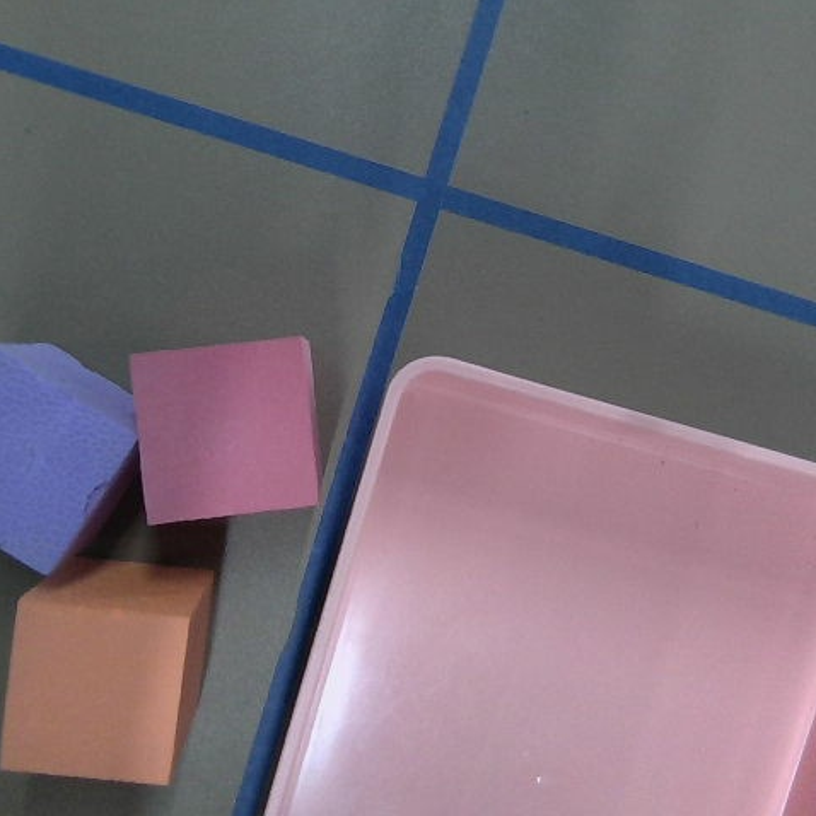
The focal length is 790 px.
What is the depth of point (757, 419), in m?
0.347
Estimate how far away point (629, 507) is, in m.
0.346
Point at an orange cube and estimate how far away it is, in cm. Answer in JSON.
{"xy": [111, 635], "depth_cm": 27.5}
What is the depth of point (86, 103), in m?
0.322
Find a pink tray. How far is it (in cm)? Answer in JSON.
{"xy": [601, 610], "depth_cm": 34.8}
